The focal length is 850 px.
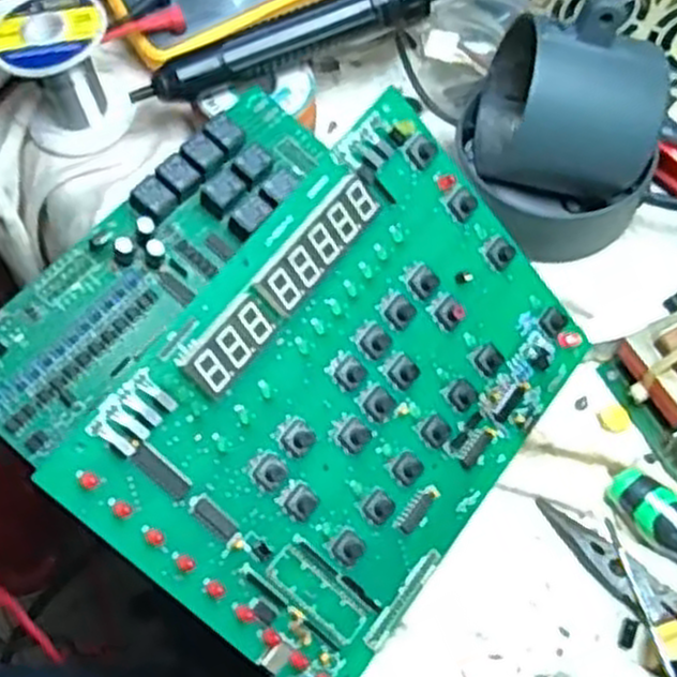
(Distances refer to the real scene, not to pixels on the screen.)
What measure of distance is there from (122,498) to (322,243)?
12.6 cm

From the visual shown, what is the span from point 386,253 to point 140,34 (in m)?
0.251

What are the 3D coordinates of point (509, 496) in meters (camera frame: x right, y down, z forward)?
(0.082, 0.076, 0.404)

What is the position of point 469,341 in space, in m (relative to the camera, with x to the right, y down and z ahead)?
(0.059, 0.002, 0.386)

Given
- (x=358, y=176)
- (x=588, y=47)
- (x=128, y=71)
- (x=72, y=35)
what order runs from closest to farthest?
1. (x=358, y=176)
2. (x=588, y=47)
3. (x=72, y=35)
4. (x=128, y=71)

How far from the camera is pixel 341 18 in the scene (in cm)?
49.5

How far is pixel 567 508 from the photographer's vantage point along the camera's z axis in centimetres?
40.4

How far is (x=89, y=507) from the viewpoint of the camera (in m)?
0.303

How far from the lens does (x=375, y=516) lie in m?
0.359

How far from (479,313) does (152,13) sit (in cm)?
28.0

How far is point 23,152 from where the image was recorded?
1.719 feet

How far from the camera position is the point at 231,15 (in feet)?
1.751

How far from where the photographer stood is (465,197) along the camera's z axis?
383mm

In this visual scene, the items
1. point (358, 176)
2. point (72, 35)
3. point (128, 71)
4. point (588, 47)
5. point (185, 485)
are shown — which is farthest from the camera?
point (128, 71)

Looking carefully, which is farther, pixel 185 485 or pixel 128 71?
pixel 128 71

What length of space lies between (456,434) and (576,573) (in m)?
0.086

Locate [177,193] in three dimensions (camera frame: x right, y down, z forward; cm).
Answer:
(-8.2, -7.3, 43.7)

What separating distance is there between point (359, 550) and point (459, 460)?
6.5 centimetres

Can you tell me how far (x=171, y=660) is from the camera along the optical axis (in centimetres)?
50.4

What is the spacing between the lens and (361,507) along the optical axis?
35.7cm

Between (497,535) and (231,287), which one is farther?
(497,535)

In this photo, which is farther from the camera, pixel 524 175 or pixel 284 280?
pixel 524 175

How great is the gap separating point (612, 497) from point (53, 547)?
2.642 ft
